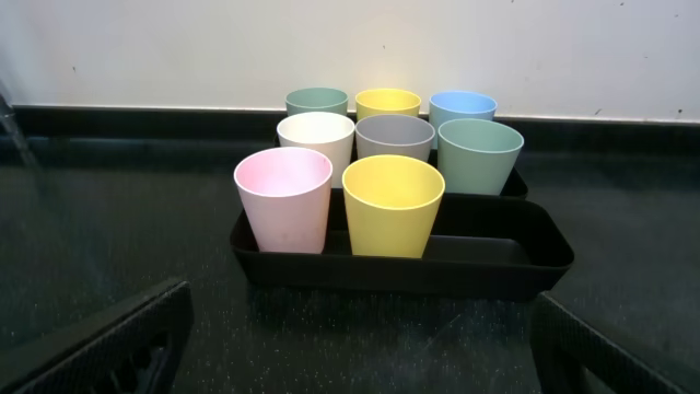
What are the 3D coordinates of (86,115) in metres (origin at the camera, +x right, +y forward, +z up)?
(-0.415, 0.567, 0.133)

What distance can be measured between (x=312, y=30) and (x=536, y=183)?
14.67 inches

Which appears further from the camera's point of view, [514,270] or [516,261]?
[516,261]

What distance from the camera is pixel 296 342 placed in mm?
256

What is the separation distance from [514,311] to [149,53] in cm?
59.5

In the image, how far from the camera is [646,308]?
0.915 feet

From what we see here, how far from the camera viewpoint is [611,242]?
0.346 meters

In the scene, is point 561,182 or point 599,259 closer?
point 599,259

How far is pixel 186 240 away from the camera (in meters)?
0.355

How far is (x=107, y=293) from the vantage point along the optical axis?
29.5cm

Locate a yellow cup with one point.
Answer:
(394, 203)

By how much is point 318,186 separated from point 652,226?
1.179 feet

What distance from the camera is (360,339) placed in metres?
0.257

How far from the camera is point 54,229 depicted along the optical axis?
1.216ft

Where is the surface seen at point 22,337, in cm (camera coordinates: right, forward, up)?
(-23.7, 25.8, -10.3)

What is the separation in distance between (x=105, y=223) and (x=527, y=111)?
0.600m

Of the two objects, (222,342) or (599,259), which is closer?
(222,342)

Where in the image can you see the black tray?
(492, 257)

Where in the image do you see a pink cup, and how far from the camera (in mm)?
(284, 199), 266 mm

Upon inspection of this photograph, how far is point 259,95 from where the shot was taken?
568mm
